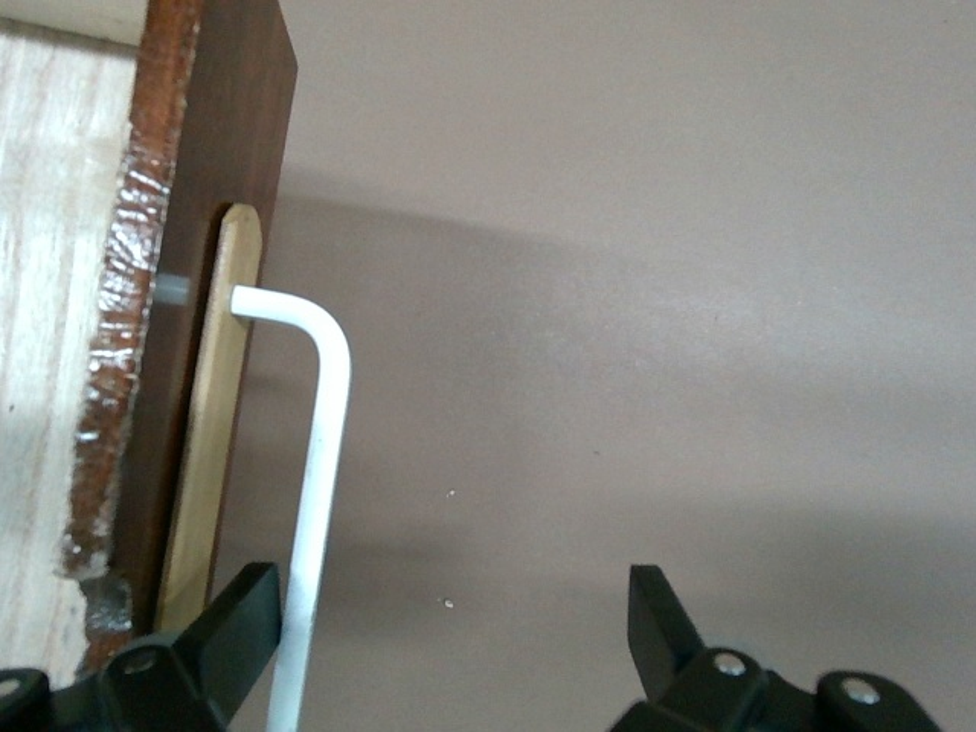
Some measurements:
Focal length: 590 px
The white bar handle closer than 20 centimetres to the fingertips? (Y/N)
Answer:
Y
